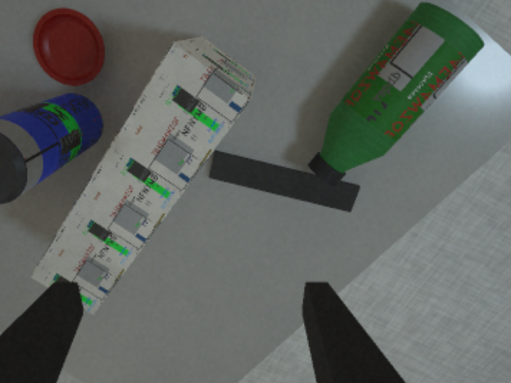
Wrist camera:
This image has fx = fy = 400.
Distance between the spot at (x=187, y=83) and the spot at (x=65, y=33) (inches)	7 in
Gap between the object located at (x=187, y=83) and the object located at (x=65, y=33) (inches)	2 in
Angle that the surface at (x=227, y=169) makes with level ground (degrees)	0 degrees
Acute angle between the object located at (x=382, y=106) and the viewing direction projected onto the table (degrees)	32 degrees
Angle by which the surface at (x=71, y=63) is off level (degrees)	1 degree
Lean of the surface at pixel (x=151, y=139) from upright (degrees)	90 degrees
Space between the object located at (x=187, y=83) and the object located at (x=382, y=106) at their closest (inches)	3 in
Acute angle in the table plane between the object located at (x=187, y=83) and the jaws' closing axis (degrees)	55 degrees
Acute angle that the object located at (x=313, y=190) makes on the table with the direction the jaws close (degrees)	12 degrees
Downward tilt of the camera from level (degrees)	67 degrees
